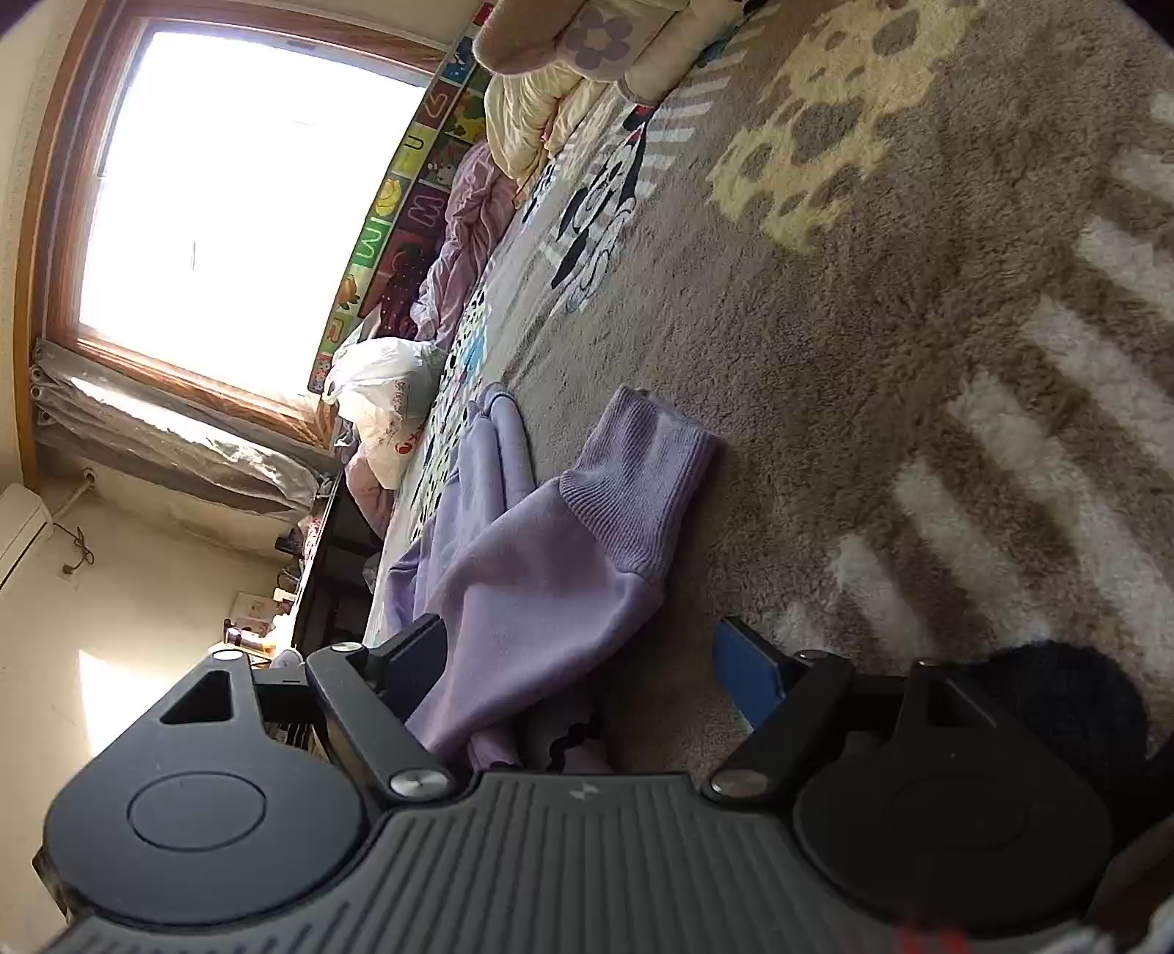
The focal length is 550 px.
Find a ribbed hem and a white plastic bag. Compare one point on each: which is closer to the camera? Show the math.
Ribbed hem: at (629, 488), depth ≈ 17.2 cm
White plastic bag: at (381, 382), depth ≈ 118.2 cm
Depths: 17.2 < 118.2
Answer: ribbed hem
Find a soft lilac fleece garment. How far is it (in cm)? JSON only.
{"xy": [544, 581], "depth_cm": 18.2}
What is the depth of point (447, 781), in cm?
5.7
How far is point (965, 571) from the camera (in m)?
0.09
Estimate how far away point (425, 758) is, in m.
0.06
